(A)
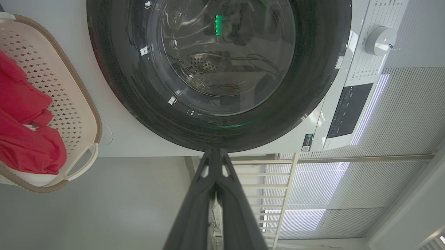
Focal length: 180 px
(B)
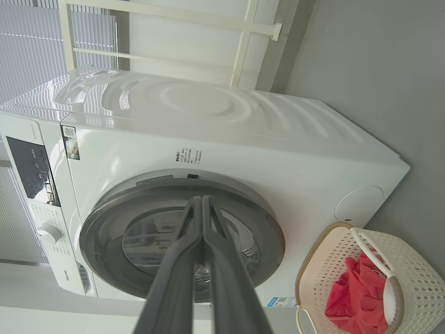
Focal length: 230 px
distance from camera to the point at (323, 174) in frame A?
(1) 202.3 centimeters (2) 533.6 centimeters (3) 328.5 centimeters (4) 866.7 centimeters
1
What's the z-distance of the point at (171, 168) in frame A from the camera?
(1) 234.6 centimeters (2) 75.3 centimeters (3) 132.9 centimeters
3
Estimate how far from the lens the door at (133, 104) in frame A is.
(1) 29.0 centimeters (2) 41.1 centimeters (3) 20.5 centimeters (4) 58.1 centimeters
2
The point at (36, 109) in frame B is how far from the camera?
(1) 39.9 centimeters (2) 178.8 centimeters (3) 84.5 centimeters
1
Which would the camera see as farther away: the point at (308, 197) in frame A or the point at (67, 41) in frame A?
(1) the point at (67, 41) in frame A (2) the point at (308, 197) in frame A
2
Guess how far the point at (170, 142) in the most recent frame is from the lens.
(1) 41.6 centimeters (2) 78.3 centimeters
1
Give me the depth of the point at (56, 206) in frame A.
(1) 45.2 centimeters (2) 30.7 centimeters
1
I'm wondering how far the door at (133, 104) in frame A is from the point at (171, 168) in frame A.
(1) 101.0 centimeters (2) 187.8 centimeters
1
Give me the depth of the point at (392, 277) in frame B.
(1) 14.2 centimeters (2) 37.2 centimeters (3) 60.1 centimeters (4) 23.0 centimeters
2
